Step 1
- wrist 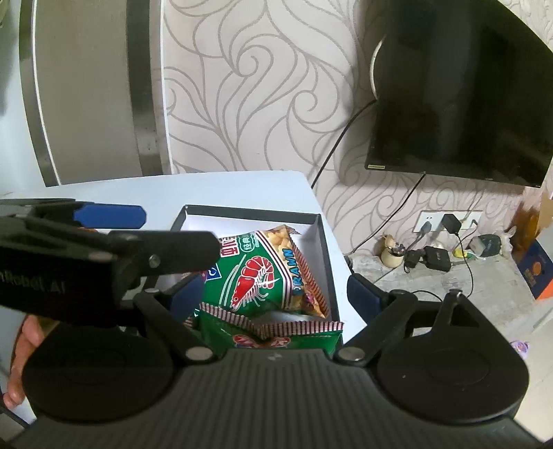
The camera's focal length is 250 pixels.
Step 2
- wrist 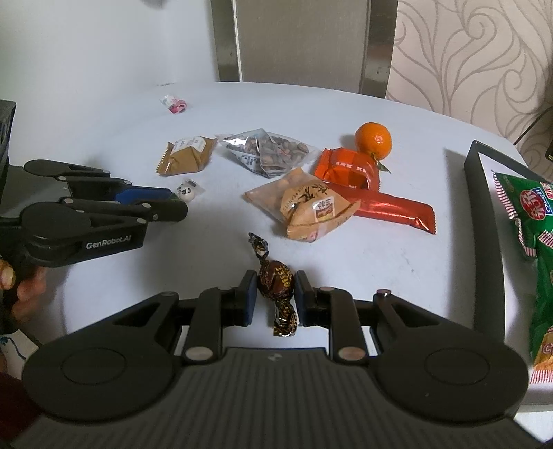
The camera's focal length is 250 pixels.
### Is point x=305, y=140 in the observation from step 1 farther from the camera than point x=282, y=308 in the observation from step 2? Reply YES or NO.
YES

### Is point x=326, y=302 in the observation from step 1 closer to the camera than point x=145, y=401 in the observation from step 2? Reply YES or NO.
NO

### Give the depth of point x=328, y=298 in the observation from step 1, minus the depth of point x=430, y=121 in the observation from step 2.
-5.5 in

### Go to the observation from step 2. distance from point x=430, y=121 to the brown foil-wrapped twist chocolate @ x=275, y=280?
15.7 in

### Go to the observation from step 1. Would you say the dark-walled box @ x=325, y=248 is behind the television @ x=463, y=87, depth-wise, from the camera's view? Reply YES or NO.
NO

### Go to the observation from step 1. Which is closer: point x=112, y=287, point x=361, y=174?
point x=112, y=287

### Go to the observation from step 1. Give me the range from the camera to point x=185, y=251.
4.4 in

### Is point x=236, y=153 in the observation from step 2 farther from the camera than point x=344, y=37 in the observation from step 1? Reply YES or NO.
NO

